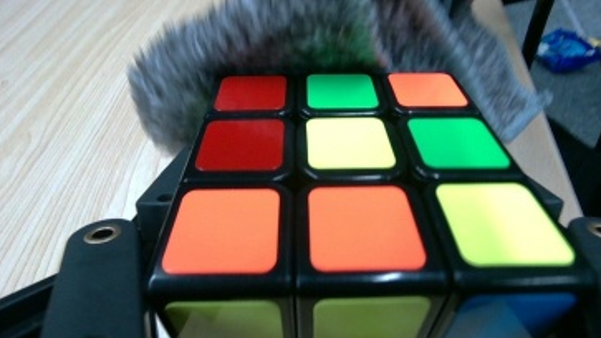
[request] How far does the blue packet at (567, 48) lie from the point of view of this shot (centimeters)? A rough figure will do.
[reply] 119 cm
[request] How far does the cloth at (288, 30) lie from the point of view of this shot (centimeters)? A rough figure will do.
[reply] 10 cm
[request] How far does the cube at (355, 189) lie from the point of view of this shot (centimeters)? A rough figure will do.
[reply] 7 cm
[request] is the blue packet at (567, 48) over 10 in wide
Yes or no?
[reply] No
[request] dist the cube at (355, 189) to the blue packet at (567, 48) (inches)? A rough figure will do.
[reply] 58 in
